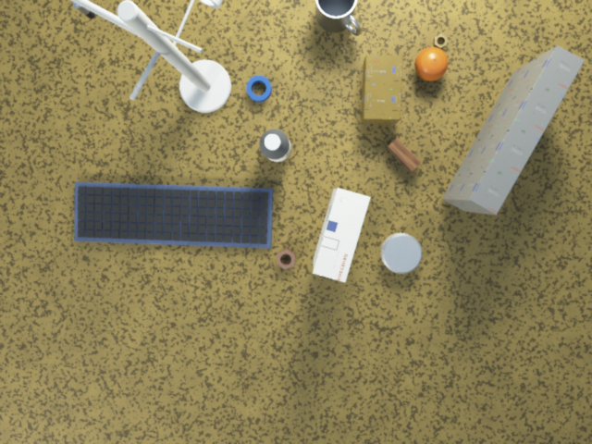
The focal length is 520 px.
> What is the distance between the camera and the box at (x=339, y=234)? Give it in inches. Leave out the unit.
36.0
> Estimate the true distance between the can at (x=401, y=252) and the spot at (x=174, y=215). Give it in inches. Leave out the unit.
19.4
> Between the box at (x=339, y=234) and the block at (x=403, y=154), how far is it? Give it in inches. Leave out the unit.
11.0
